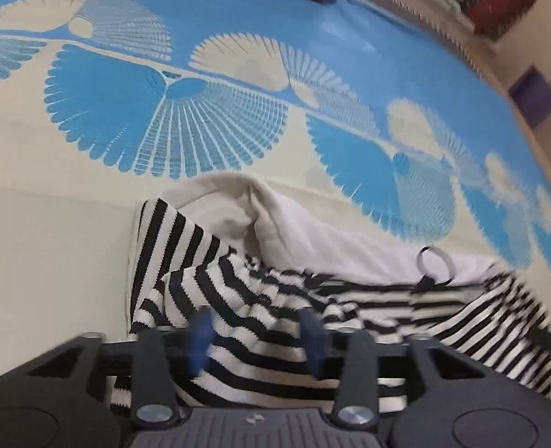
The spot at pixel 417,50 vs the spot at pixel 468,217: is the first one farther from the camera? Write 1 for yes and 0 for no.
1
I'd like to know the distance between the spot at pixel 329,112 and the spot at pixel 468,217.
About 26.5 centimetres.
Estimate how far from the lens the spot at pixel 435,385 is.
About 6.6 centimetres.
